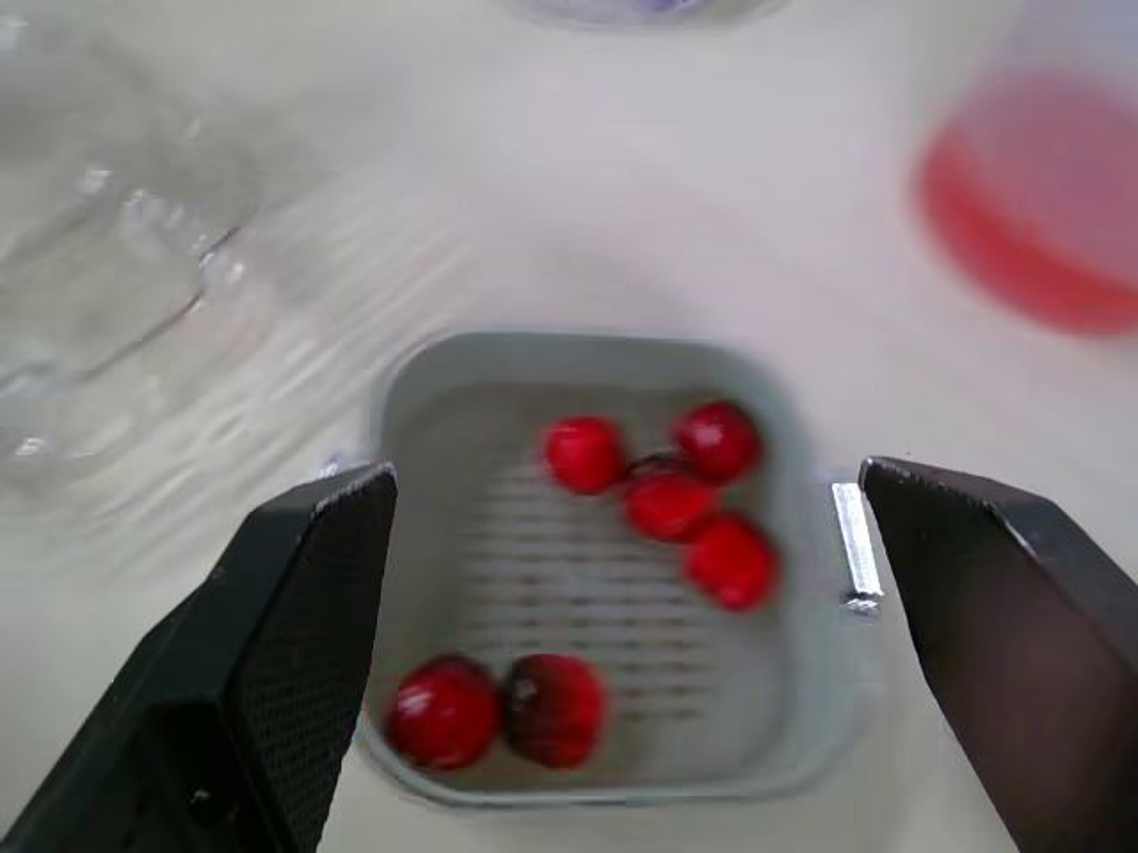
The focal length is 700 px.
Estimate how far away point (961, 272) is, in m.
0.383
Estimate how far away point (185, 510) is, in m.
0.268
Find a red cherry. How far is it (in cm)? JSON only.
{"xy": [445, 715], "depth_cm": 20.0}
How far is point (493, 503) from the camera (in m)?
0.256
